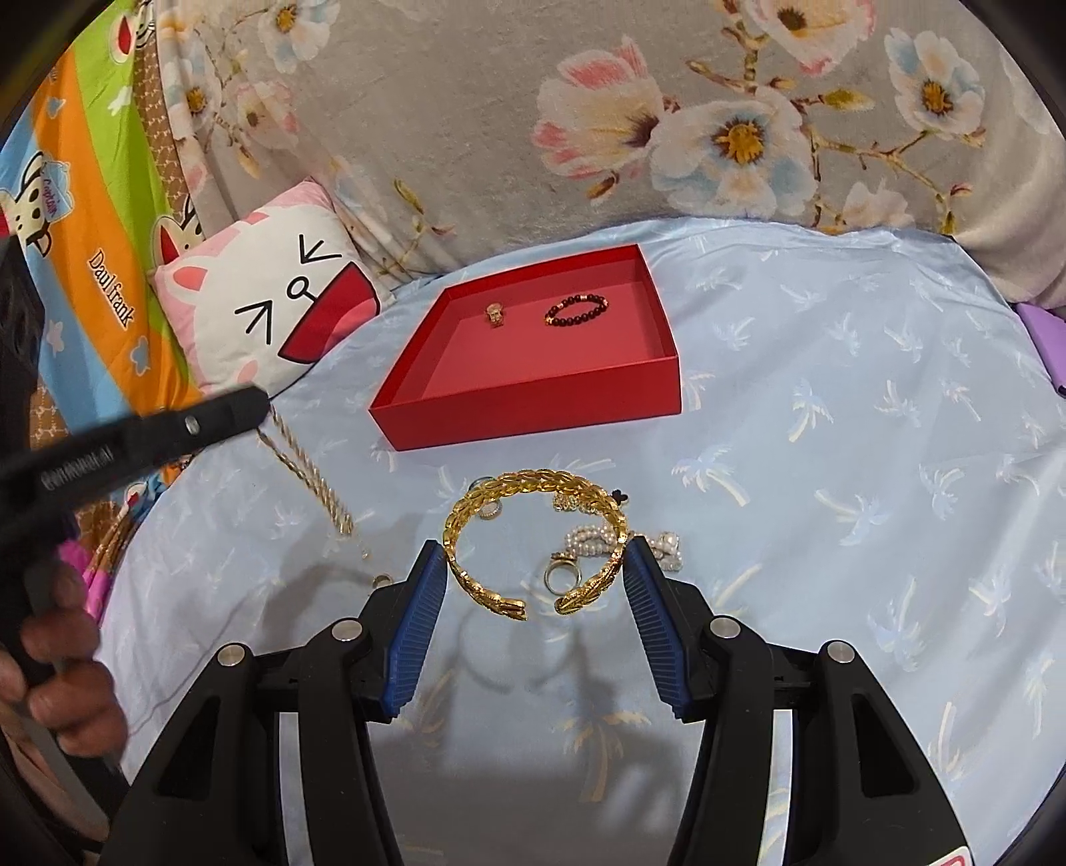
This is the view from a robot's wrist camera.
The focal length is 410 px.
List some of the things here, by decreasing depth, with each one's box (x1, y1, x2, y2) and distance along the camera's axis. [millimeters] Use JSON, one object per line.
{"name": "pink cartoon pillow", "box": [154, 181, 392, 397], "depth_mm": 482}
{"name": "red box", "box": [369, 245, 682, 451], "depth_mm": 412}
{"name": "pearl bracelet", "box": [564, 524, 683, 572], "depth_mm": 229}
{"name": "gold ring", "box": [544, 552, 582, 598], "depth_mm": 221}
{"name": "gold ring", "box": [442, 470, 629, 620], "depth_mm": 145}

